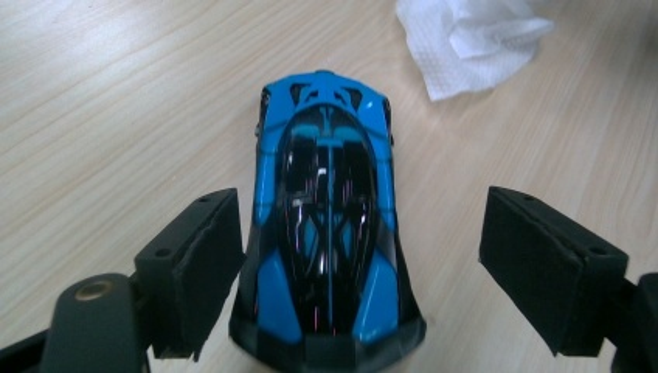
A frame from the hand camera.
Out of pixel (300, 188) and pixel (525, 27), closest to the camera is pixel (300, 188).
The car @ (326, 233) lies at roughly 5.2 inches from the camera.
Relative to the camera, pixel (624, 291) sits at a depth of 2.4 inches.
